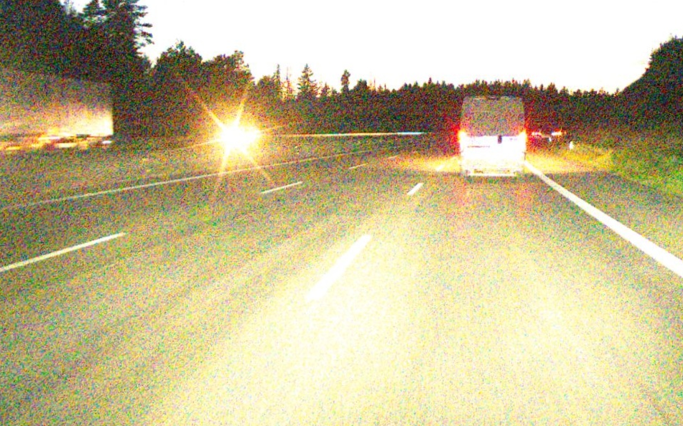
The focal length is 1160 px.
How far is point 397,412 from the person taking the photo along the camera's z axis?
645 centimetres

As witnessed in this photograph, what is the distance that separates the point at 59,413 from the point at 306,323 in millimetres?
3156

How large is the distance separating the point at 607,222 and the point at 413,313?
1021 cm

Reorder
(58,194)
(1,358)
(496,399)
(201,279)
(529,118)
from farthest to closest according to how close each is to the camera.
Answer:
(529,118) → (58,194) → (201,279) → (1,358) → (496,399)

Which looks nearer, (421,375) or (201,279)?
(421,375)

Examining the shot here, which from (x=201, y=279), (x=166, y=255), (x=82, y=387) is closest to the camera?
(x=82, y=387)

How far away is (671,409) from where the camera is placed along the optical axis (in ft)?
21.1

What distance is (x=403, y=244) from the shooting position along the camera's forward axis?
15.7 m

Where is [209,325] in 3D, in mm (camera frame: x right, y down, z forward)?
(-1021, 833, 9325)

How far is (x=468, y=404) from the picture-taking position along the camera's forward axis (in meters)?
6.62

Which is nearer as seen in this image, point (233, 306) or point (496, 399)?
point (496, 399)

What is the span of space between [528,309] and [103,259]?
5.78m

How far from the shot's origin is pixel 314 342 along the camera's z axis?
28.0ft

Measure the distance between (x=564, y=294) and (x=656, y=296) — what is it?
0.86 meters

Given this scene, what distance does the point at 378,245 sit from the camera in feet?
51.2

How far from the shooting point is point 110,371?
7.66m

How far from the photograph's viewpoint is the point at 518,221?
1936cm

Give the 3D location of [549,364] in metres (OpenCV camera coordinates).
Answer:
(1.39, 0.97, 7.72)

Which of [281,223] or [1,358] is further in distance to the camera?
[281,223]

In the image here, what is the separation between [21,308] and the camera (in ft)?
33.7

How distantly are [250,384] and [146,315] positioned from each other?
2.82m

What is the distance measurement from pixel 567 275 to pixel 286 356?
5125 millimetres

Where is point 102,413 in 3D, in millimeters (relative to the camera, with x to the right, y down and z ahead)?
(-1287, 1034, 6577)
